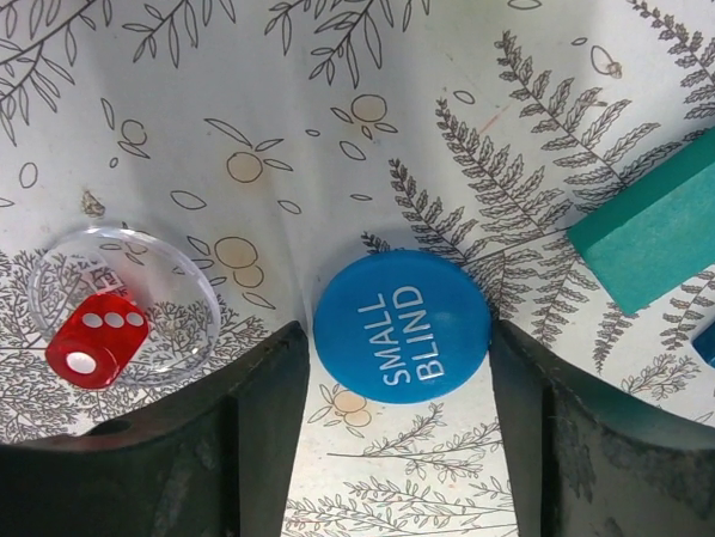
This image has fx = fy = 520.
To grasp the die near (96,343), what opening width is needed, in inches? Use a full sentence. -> To fit around the die near (96,343), the fingers should spread 0.7 inches.
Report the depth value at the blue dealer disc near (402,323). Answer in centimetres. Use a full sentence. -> The depth of the blue dealer disc near (402,323) is 14.2 centimetres.
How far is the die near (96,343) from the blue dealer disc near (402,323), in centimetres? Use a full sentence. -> Going straight from the die near (96,343) to the blue dealer disc near (402,323) covers 7.6 centimetres.
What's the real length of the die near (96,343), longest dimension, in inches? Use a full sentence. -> In the real world, the longest dimension of the die near (96,343) is about 0.9 inches.
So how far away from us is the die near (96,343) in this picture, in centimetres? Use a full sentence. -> From where the picture was taken, the die near (96,343) is about 12.5 centimetres away.
